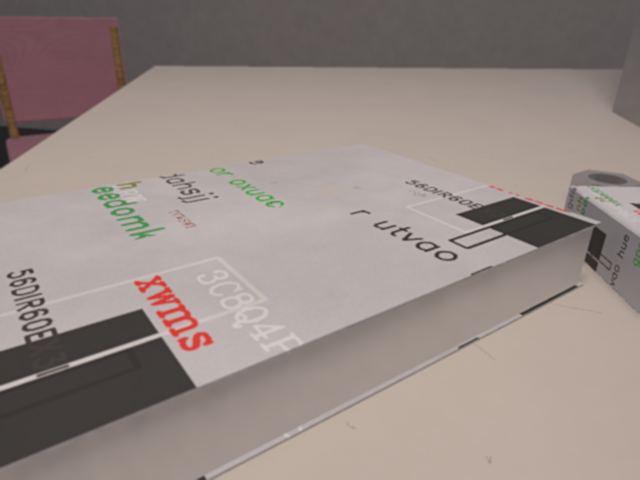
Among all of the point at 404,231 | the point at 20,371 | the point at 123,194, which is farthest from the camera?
the point at 123,194

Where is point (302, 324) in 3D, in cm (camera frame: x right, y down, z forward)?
(-0.5, 2.2, 12.8)

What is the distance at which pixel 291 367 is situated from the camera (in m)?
0.12

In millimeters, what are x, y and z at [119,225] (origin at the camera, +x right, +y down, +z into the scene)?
(-74, -5, 183)

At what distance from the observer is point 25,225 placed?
7.12 inches

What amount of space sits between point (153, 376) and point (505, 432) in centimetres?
9.3

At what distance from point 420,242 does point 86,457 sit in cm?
12.0

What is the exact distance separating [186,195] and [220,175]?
0.03 m

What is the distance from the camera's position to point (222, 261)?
15.8 centimetres

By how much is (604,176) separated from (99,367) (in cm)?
29.7

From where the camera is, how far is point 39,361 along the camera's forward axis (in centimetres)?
11.2

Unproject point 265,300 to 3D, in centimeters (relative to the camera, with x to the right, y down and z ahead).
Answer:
(-1.5, 1.7, 13.8)

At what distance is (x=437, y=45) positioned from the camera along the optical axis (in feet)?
9.82

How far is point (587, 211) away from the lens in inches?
8.88

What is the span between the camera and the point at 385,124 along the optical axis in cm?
49.6

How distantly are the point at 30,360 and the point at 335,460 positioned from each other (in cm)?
7.6

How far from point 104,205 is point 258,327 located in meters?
0.11

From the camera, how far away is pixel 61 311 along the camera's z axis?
131mm

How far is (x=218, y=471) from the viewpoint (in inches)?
4.71

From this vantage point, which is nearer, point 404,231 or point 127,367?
point 127,367

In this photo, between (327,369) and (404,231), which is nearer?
(327,369)

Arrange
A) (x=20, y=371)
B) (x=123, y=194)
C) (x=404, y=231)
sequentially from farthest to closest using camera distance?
(x=123, y=194)
(x=404, y=231)
(x=20, y=371)

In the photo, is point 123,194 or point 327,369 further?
point 123,194
